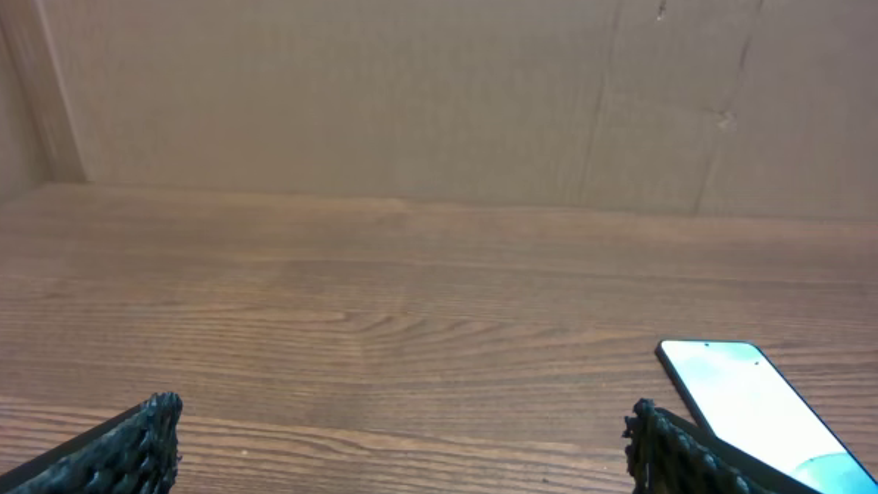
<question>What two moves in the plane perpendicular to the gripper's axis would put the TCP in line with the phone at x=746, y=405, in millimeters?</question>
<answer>The gripper should go 222 mm to the right and 151 mm down.</answer>
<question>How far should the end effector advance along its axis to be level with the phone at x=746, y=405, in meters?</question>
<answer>0.167 m from the fingertips.</answer>
